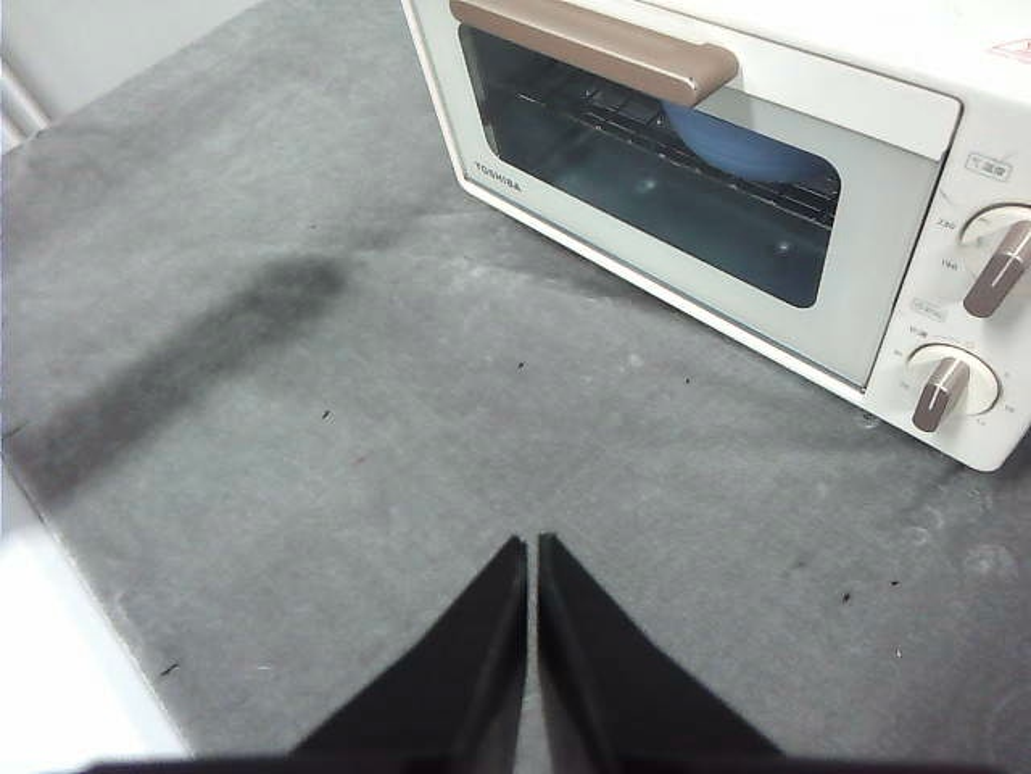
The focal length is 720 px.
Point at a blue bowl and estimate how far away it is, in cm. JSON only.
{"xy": [746, 142], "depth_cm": 30.4}
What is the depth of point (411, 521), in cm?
39.3
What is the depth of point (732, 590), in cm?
34.6
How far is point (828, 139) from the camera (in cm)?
27.0
